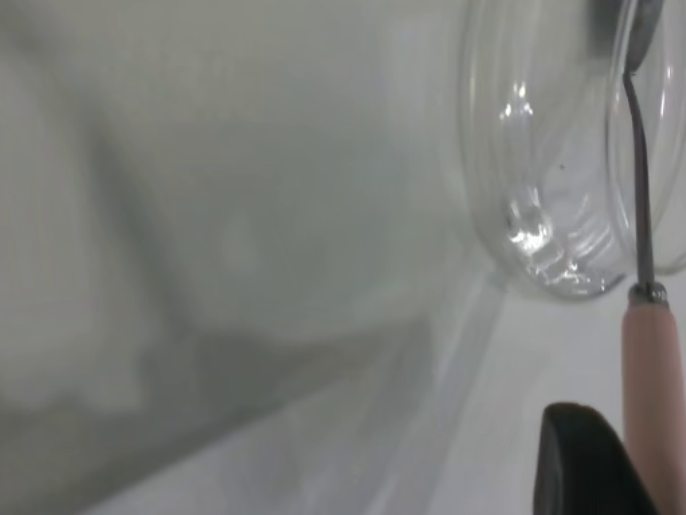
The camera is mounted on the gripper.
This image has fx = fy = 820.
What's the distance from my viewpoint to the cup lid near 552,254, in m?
about 0.199 metres

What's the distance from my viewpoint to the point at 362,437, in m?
about 0.155 metres

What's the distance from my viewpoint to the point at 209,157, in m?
about 0.119 metres

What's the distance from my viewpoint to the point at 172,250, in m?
about 0.117 metres

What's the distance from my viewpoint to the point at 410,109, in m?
about 0.152 metres

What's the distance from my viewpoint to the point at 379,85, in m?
about 0.144 metres

